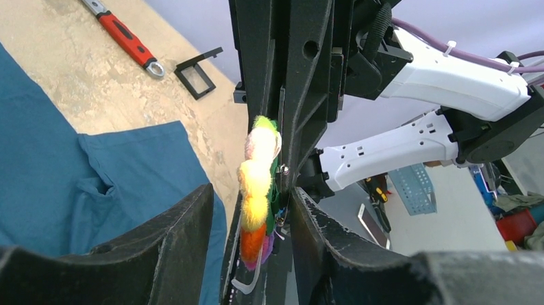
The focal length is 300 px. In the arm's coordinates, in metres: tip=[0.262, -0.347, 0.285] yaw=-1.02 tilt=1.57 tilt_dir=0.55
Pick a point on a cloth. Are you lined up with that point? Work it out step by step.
Cloth: pixel (68, 188)
Going straight down, the gripper lands at: (250, 190)
Gap right in the picture ≈ -0.047 m
Gap up in the picture ≈ 0.104 m
Picture right, in the arm's axes = (cos(yaw), sin(yaw)) = (cos(-1.02), sin(-1.02)) = (0.523, -0.852)
Picture up, in the arm's axes = (-sin(yaw), cos(yaw)) = (0.852, 0.523)
Move = gap right × picture right + gap up × picture up = -0.047 × (0.523, -0.852) + 0.104 × (0.852, 0.523) = (0.064, 0.094) m
New position = tip + move = (0.262, -0.347) + (0.064, 0.094) = (0.326, -0.253) m
Distance to move = √(0.064² + 0.094²) = 0.114 m
Lined up (within 0.02 m)? 0.114 ≥ 0.02, so no
